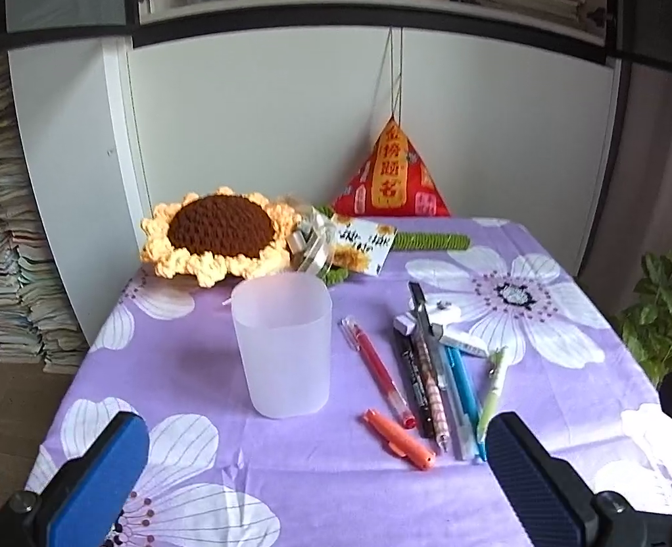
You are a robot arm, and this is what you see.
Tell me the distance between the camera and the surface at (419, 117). 0.745 metres
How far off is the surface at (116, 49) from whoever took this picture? 0.594 metres
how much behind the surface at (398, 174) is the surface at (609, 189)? 0.191 metres
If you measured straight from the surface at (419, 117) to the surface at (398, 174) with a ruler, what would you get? 0.172 metres
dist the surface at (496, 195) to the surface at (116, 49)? 0.845 metres
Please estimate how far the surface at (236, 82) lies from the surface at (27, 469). 1.021 metres
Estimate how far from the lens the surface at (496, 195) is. 0.843 metres
